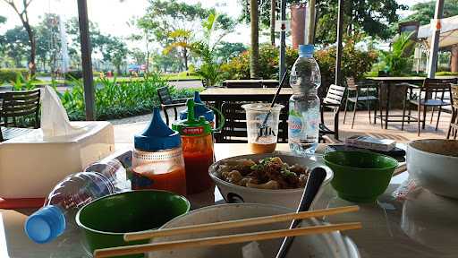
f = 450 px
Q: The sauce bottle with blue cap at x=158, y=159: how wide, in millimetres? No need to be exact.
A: 74
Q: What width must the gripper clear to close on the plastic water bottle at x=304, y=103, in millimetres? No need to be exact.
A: 68
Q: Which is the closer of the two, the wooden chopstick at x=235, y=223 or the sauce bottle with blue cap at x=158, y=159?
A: wooden chopstick
